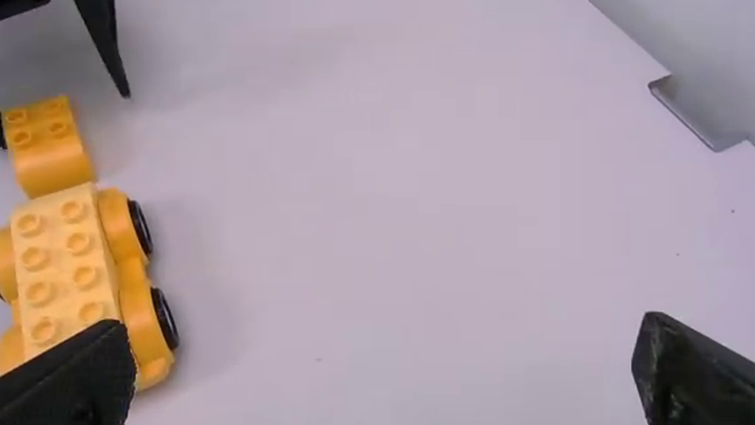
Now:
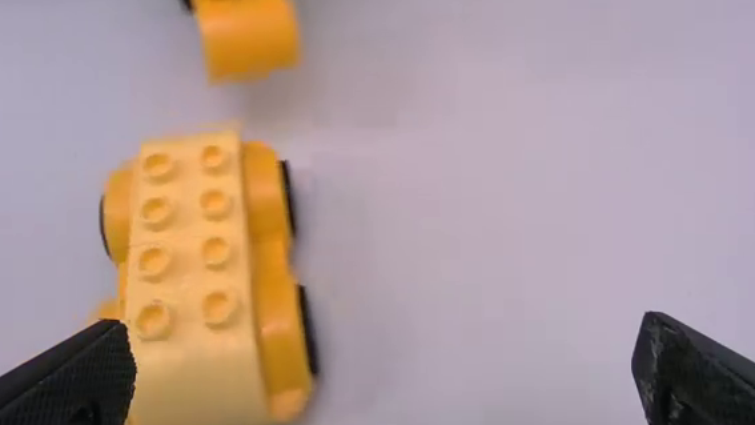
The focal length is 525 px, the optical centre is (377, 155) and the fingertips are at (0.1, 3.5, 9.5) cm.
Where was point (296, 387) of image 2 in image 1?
[159, 358]
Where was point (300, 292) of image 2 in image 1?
[155, 292]
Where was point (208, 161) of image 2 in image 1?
[68, 213]
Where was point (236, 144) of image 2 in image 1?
[89, 196]
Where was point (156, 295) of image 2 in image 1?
[44, 314]
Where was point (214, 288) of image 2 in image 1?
[86, 301]
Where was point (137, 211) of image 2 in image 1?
[19, 259]
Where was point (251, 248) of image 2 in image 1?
[113, 269]
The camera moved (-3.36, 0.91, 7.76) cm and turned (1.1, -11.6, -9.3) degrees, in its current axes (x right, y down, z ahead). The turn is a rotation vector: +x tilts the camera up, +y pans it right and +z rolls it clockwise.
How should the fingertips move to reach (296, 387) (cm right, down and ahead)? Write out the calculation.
Match in image 1: (159, 358)
Lens distortion: small
With the camera's turn undone = (159, 358) rotated by (-1.1, 11.6, 9.3) degrees = (246, 328)
Disparity in y = 328 - 387 = -59 px
Pixels from centre = 328 - 155 = 173 px
Depth = (focal length · move down - pixels from centre · move ahead) / disparity = (525 · 0.91 - 173 · 7.76) / (-59) = (477.75 - 1342.48) / (-59) = -864.73 / (-59) = 14.7 cm
Right of the camera = (x - centre x) · depth / focal length = (296 - 377) · 14.7 / 525 = -2.3 cm
Down from the camera = (y - centre y) · depth / focal length = (387 - 155) · 14.7 / 525 = 6.5 cm
From the fingertips = (right, down, depth) - fingertips = (-2.3, 6.5, 14.7) - (0.1, 3.5, 9.5) = (-2.4, 3.0, 5.2) cm
If I closed now, would that point be between the fingertips? no
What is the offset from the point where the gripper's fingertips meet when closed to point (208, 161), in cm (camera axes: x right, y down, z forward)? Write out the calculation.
Match in image 1: (68, 213)
Lens distortion: small
With the camera's turn undone = (68, 213) rotated by (-1.1, 11.6, 9.3) degrees = (191, 179)
Disparity in y = 179 - 161 = 18 px
Pixels from centre = 179 - 155 = 24 px
Depth = (focal length · move down - pixels from centre · move ahead) / disparity = (525 · 0.91 - 24 · 7.76) / 18 = (477.75 - 186.24) / 18 = 291.51 / 18 = 16.2 cm
Right of the camera = (x - centre x) · depth / focal length = (208 - 377) · 16.2 / 525 = -5.2 cm
Down from the camera = (y - centre y) · depth / focal length = (161 - 155) · 16.2 / 525 = 0.2 cm
From the fingertips = (right, down, depth) - fingertips = (-5.2, 0.2, 16.2) - (0.1, 3.5, 9.5) = (-5.3, -3.3, 6.7) cm
If I closed now, would that point be between the fingertips? no
